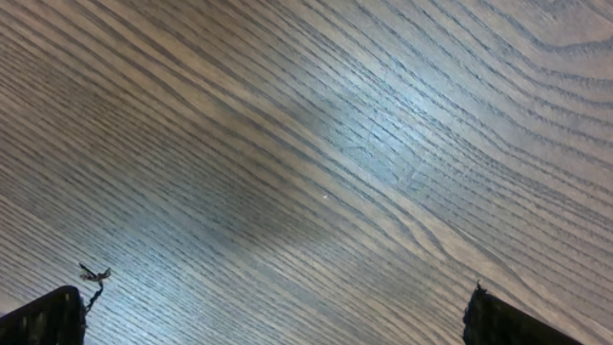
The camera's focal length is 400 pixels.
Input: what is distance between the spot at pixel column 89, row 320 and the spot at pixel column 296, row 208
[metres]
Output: 0.128 metres
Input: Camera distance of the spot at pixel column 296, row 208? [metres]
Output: 0.202 metres
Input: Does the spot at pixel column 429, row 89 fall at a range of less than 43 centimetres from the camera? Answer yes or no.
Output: Yes
